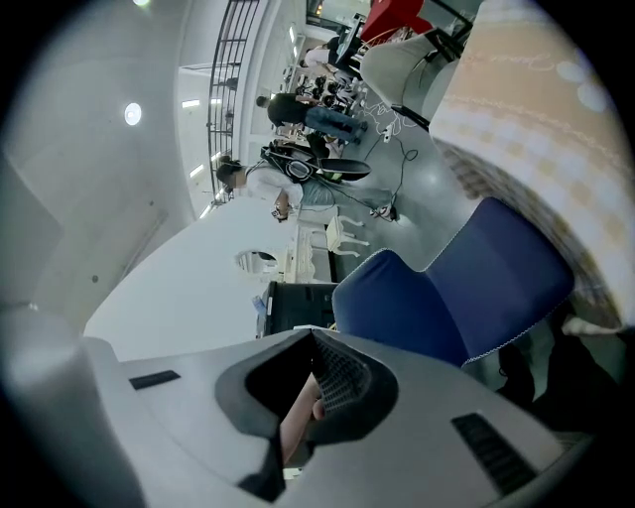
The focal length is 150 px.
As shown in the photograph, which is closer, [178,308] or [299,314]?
[299,314]

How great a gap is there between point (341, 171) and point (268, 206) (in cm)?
230.8

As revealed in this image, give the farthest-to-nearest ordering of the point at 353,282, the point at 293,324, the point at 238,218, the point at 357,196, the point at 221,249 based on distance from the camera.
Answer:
1. the point at 238,218
2. the point at 221,249
3. the point at 357,196
4. the point at 293,324
5. the point at 353,282

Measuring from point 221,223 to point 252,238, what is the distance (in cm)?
68.4

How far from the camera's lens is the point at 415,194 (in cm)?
107.2

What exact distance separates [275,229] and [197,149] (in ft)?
16.969

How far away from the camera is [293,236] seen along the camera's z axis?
2597 millimetres

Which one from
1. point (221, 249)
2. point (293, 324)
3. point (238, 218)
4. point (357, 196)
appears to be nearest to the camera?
point (293, 324)

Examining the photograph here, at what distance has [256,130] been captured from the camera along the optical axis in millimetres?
3333

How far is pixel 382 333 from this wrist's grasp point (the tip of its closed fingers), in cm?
34.0

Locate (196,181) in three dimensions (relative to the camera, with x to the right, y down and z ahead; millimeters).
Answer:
(-4738, -3134, 4849)

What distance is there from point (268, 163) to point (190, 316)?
1.821 m

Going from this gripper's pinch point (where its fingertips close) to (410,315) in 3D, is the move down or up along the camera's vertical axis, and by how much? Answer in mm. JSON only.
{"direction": "down", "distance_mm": 112}

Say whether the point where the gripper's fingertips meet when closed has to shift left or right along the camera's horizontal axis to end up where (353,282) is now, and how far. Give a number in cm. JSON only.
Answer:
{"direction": "right", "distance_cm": 14.0}

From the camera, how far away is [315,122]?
77.64 inches

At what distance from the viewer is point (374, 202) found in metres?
1.324

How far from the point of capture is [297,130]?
344.1 cm

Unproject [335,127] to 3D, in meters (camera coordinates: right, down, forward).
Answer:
(0.385, -2.192, 2.049)

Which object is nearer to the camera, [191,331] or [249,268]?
[191,331]

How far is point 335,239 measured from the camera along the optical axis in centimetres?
159.9

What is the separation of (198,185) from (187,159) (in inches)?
50.13

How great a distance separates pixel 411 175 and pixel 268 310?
5.353 feet

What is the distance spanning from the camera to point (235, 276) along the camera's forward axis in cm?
188.2

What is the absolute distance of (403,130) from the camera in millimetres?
1168

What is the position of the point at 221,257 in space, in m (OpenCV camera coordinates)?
(-1.329, -0.002, 1.998)

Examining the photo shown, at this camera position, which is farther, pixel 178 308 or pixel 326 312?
pixel 178 308

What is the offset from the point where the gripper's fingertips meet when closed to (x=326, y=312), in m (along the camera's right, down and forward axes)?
(0.116, 0.373, 1.027)
